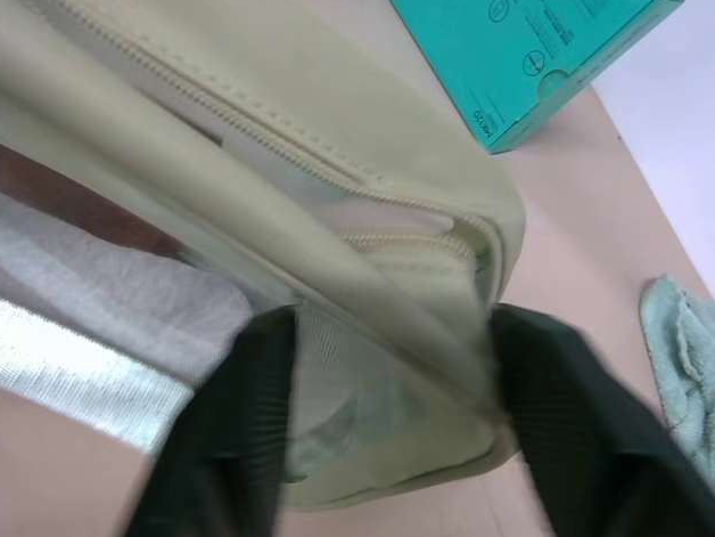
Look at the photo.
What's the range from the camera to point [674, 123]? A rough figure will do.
48 centimetres
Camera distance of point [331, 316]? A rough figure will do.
9 centimetres
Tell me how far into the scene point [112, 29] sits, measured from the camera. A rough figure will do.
8 centimetres
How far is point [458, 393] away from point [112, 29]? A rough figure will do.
10 centimetres
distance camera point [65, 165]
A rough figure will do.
9 centimetres
